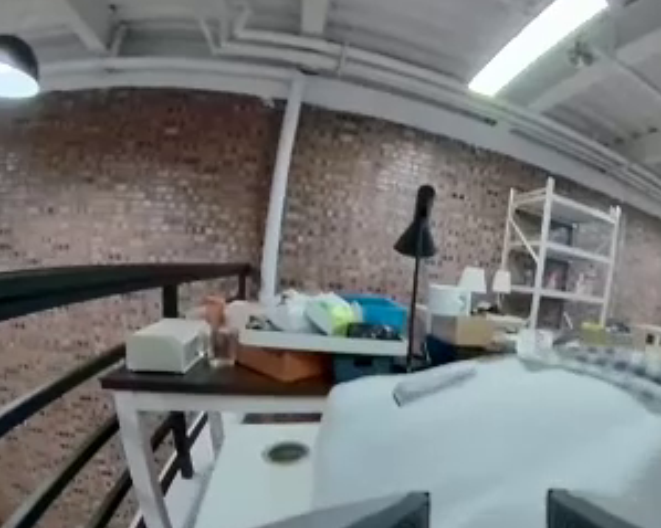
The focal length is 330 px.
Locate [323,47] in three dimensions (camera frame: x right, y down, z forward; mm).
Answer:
(-151, -1582, 2453)

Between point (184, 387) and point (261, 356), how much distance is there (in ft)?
0.61

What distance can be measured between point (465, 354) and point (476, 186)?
269.1cm

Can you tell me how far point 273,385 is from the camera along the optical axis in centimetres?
76.9

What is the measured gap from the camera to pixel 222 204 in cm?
299.5

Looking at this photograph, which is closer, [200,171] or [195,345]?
[195,345]

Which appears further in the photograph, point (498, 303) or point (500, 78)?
point (498, 303)

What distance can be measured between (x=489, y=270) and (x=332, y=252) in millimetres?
1514

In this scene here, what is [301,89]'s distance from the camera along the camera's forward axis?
2879 mm

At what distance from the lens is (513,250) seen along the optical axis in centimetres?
303.4

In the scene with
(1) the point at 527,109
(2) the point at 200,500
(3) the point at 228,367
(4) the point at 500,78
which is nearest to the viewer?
(3) the point at 228,367

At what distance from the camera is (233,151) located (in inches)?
118.51

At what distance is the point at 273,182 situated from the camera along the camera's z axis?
2885mm

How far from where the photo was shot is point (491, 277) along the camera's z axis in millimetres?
3048

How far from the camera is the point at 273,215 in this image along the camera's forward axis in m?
2.85

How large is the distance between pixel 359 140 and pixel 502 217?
1.56 meters

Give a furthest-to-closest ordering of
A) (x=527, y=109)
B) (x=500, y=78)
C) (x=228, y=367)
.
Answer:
(x=527, y=109)
(x=500, y=78)
(x=228, y=367)

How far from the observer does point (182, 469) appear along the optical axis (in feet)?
4.45

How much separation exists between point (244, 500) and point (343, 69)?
2.95 metres

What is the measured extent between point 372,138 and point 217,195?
4.535ft

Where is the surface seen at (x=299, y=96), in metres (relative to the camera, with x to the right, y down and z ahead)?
(-0.319, -1.379, 2.877)

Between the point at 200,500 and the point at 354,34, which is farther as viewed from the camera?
the point at 354,34

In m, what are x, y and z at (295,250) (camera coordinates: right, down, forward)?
(-0.296, -0.111, 2.997)
